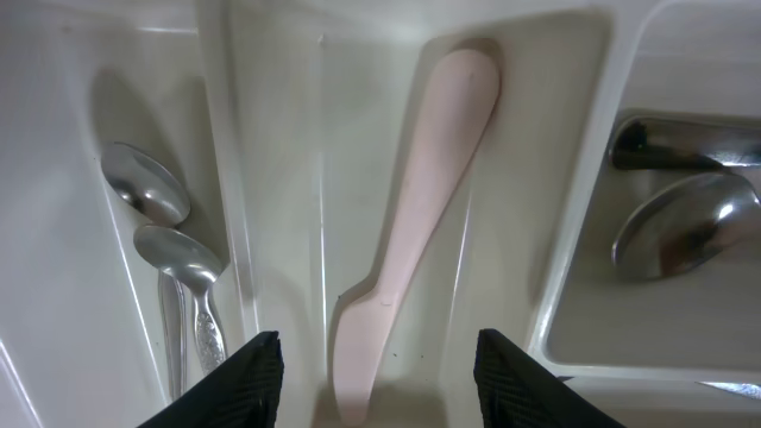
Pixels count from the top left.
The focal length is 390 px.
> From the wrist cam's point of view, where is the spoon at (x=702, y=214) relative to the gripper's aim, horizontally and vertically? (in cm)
right: 10.5 and up: 1.8
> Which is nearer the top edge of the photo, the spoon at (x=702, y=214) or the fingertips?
The spoon at (x=702, y=214)
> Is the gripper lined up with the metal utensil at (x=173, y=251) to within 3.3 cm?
No
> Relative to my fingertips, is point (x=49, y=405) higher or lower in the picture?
Lower
